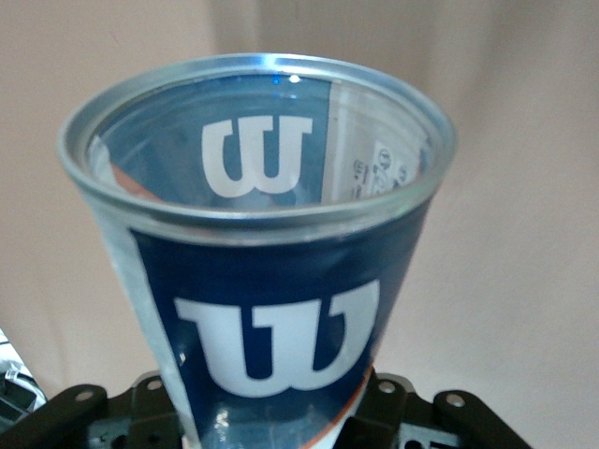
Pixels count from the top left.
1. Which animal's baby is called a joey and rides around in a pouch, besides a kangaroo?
A koala's baby is also called a joey and rides in its mother's pouch.
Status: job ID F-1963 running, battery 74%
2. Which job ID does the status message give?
F-1963
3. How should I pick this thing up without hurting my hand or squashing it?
Grip it gently around the outside and keep your fingers away from the rim, which could be sharp.
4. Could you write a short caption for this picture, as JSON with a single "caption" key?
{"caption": "An open, see-through container with a metal rim, seen against a pale backdrop"}
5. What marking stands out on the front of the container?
A big white letter W in a curvy, bold style stands out on a dark blue background.
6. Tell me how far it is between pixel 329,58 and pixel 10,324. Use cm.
38.8 cm
